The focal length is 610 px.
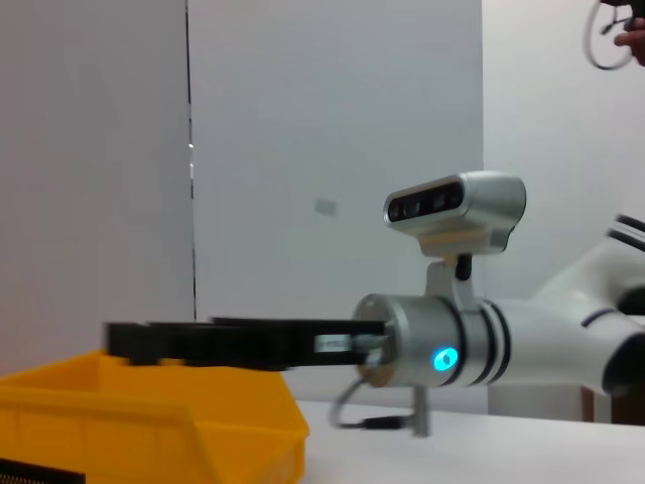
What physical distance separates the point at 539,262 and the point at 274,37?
1713mm

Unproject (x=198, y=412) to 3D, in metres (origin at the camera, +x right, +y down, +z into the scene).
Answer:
(-0.103, 0.147, 0.540)

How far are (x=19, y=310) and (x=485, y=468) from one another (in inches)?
17.84

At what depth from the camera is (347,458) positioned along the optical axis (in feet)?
2.00

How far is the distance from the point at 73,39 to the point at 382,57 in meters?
0.36

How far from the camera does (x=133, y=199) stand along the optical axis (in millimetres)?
721

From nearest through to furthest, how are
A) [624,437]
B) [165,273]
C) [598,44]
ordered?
[624,437], [165,273], [598,44]

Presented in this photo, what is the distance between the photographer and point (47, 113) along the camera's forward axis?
0.60 meters

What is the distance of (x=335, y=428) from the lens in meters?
0.69

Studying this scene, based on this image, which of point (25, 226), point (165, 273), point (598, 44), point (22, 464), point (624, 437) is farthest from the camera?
point (598, 44)

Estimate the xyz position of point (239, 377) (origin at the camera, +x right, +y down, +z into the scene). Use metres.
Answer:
(-0.065, 0.113, 0.524)

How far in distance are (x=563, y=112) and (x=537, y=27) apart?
0.31 m

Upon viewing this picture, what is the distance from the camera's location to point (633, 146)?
2.12 m

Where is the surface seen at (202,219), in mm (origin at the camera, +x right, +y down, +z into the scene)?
(-156, -35, 843)

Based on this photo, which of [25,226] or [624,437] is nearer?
[25,226]

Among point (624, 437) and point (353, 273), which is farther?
point (353, 273)

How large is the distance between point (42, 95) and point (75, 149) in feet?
0.20

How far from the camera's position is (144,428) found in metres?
0.41

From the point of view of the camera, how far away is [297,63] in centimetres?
79.6

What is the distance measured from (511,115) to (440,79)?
5.165ft

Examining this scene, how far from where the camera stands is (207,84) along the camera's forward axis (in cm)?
83.1

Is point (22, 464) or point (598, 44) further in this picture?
point (598, 44)

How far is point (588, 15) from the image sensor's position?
1994 mm
